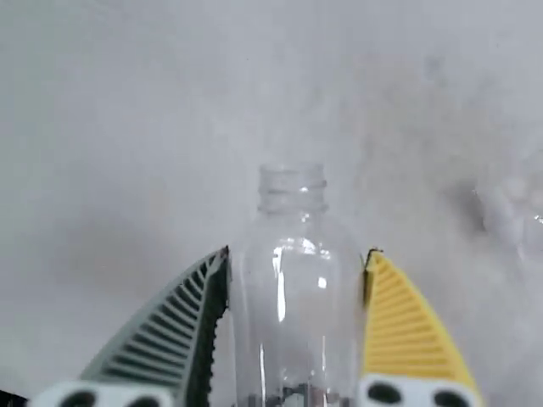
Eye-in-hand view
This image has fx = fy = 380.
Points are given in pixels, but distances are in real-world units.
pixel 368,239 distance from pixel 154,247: 143 millimetres
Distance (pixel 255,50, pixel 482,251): 194 millimetres
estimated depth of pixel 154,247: 259 millimetres
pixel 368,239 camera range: 252 millimetres
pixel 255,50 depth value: 232 millimetres
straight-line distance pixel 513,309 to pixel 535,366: 51 millimetres
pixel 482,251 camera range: 252 millimetres
